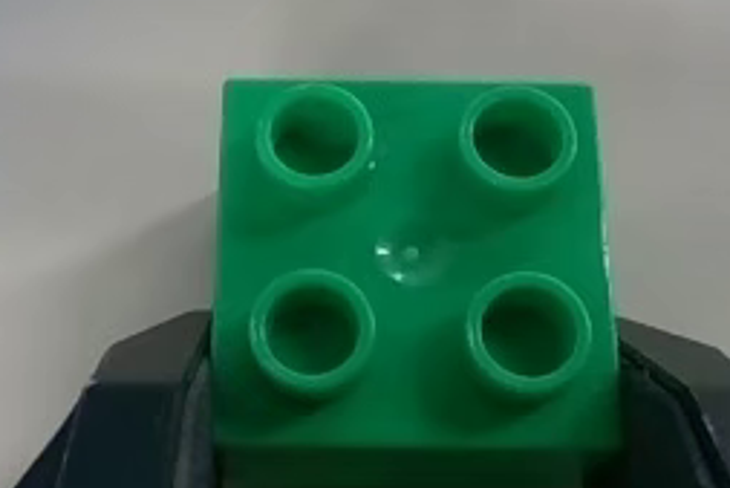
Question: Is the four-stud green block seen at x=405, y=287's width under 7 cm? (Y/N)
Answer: Y

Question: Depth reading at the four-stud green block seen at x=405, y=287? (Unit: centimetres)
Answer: From the viewpoint of this photo, the four-stud green block seen at x=405, y=287 is 9.1 cm away.

